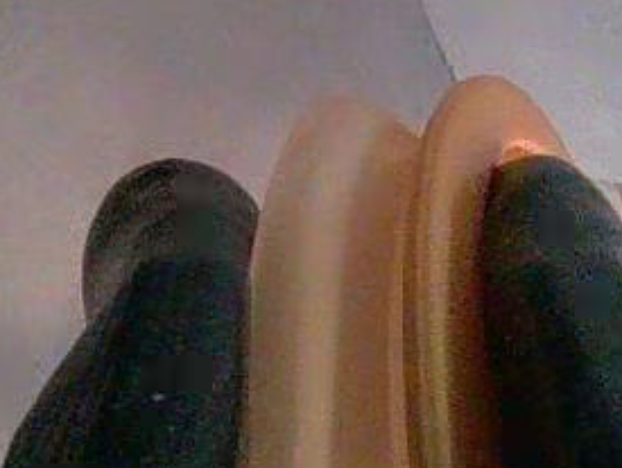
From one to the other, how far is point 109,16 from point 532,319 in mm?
586

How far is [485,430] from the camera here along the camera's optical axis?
7.3 cm

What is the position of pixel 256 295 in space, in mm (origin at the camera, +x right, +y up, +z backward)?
(-5, -5, -78)

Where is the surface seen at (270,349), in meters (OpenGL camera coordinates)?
(-0.003, -0.009, -0.074)

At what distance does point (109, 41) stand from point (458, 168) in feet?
1.848

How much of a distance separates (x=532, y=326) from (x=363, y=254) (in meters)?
0.016

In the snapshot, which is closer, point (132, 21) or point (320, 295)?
point (320, 295)

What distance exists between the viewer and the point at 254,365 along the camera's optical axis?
0.240ft

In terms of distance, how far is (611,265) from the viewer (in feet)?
0.251

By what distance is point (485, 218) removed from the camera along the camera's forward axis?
8.9cm

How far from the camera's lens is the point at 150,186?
3.98 inches

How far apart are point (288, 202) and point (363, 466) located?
0.090ft

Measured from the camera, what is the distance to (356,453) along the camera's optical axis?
69mm

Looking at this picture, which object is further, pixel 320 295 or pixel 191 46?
pixel 191 46

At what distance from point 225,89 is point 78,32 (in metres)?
0.107

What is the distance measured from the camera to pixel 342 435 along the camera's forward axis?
0.070 metres

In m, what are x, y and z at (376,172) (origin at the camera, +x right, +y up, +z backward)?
(0.006, 0.006, -0.091)

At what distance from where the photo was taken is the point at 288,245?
3.20 inches

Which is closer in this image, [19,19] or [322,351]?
[322,351]

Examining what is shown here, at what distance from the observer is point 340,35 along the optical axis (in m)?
0.635
